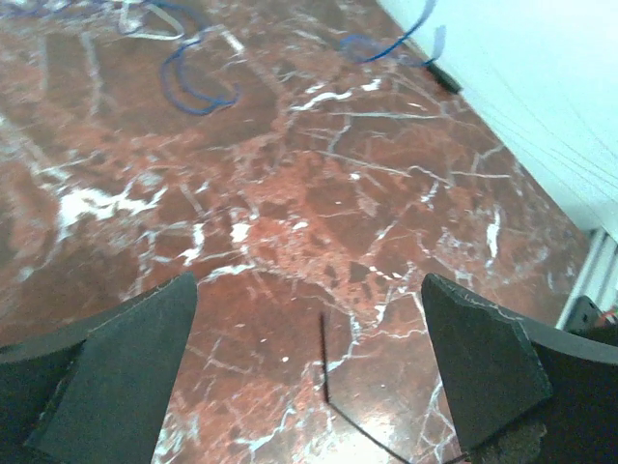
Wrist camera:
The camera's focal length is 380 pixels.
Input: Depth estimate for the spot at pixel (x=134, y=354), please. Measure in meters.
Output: Approximately 0.099 meters
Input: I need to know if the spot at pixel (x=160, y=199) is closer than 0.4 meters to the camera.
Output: Yes
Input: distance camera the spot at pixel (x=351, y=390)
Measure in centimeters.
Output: Approximately 33.3 centimeters
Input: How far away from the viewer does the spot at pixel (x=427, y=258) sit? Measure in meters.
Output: Approximately 0.449 meters
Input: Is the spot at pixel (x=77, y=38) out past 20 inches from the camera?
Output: No
